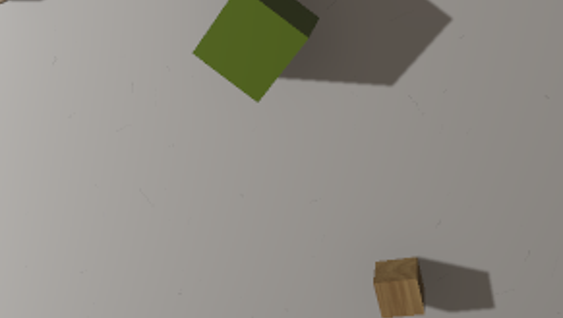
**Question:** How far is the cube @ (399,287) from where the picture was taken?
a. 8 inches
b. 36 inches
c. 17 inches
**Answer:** c

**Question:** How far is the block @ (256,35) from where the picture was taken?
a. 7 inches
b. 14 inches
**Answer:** b

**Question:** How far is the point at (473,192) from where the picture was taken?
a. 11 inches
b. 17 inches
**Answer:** b

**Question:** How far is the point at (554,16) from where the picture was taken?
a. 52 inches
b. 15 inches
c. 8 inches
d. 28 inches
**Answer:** b

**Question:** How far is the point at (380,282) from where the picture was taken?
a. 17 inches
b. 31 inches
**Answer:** a

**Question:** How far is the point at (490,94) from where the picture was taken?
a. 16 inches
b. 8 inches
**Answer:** a

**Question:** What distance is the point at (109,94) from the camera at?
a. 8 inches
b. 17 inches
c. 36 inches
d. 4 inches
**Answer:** b

